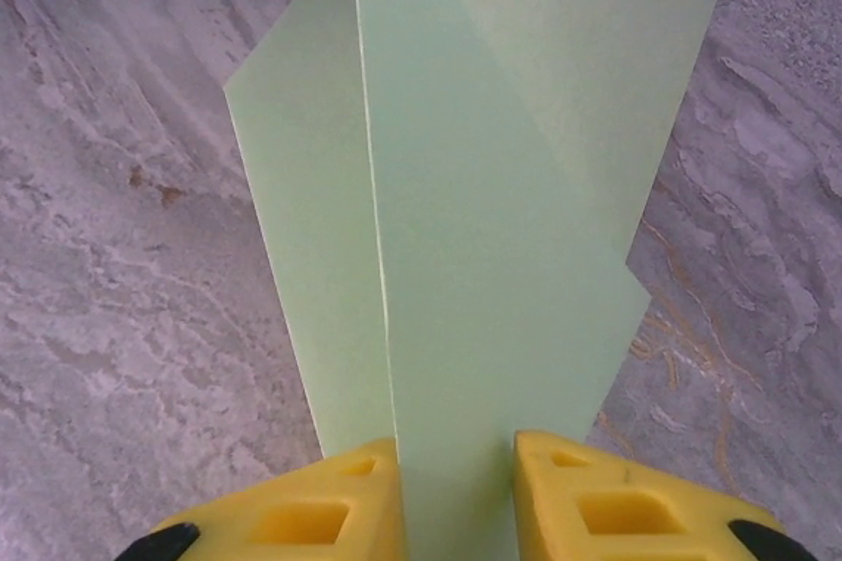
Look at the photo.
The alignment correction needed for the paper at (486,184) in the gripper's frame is 0.004 meters to the right and 0.038 meters up.
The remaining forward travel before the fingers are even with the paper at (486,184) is 0.026 meters.
